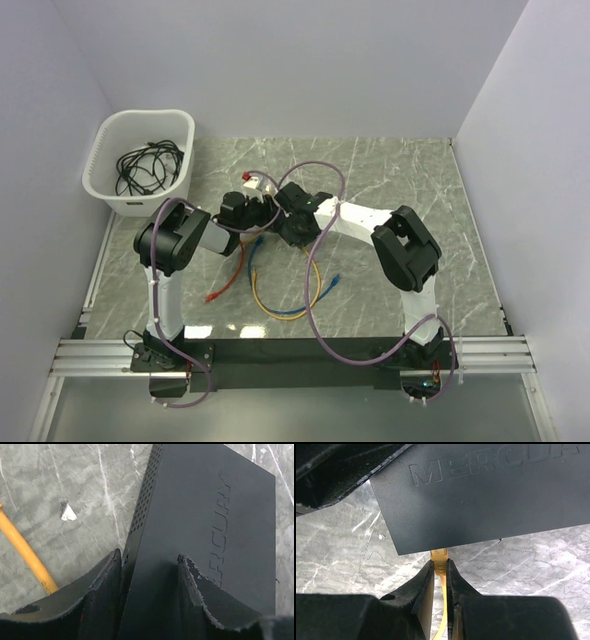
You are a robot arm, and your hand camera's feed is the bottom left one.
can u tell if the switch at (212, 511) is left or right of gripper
Right, no doubt.
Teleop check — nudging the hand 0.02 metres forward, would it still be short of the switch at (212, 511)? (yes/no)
Yes.
